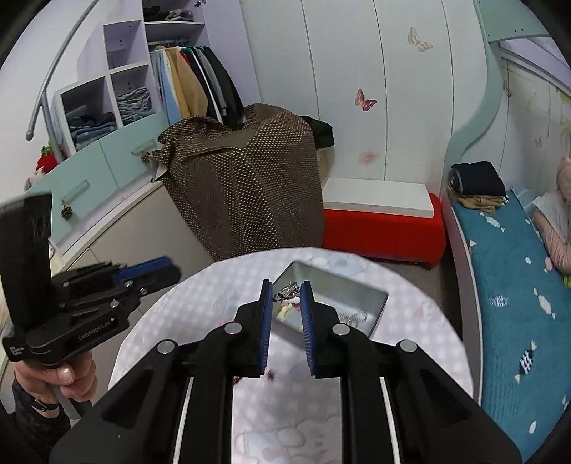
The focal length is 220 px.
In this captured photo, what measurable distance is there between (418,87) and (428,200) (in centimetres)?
62.8

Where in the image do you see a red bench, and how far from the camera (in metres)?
(382, 228), 1.069 metres

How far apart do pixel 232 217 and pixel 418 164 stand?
1090 millimetres

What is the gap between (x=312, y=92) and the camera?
108.0 cm

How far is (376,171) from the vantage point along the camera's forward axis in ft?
4.08

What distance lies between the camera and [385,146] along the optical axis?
3.682 feet

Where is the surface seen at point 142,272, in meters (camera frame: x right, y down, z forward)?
(-0.112, 0.031, 0.145)

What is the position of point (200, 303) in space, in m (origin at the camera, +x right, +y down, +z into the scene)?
(-0.154, 0.129, 0.367)

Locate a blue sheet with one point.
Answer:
[507,271]

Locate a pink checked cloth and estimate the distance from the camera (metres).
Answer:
(410, 321), 0.264 metres

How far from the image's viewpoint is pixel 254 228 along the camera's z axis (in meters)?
0.76

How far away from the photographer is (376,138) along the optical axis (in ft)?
3.66

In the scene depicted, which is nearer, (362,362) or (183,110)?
(362,362)

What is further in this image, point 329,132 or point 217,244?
point 329,132

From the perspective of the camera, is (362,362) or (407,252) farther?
(407,252)

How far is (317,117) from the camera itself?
1.17 meters

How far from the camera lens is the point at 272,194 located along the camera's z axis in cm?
74.0

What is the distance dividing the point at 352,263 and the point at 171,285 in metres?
0.31

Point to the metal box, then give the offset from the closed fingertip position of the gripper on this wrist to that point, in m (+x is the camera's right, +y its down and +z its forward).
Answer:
(357,286), offset (0.092, 0.032, 0.139)

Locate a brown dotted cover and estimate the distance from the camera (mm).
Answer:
(246, 178), 670 mm

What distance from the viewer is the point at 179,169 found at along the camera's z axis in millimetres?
788

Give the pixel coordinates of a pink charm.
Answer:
[286, 293]

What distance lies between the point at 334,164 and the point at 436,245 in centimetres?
78.5
